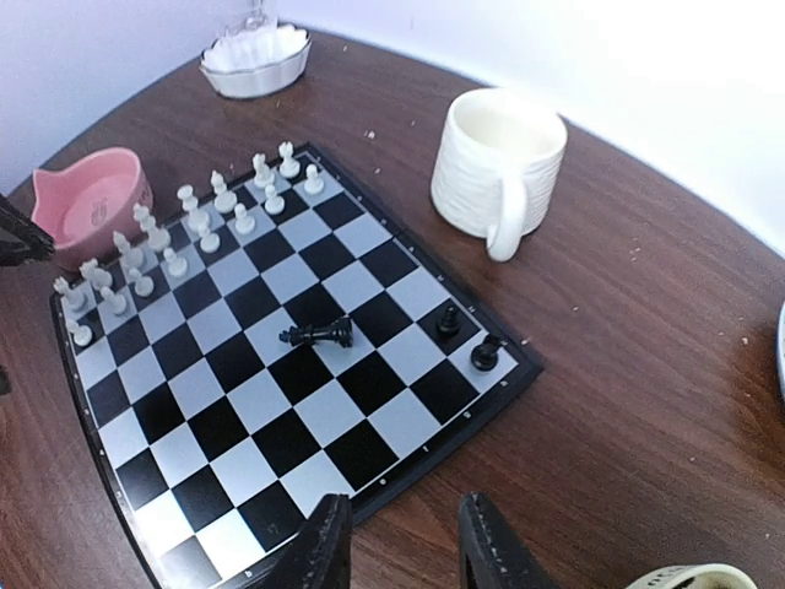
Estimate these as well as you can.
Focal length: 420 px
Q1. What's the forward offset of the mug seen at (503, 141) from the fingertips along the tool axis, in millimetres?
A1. about 285 mm

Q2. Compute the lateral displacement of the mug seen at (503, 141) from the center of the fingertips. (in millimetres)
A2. 85 mm right

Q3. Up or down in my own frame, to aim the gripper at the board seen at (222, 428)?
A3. down

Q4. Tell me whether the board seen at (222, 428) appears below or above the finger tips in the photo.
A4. above

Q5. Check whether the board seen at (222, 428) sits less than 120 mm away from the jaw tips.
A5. no

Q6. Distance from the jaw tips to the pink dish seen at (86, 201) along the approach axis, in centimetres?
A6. about 28.1 cm

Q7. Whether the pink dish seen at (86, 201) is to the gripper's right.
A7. no

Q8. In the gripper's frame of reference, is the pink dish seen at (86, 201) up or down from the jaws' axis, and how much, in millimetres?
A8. 36 mm up

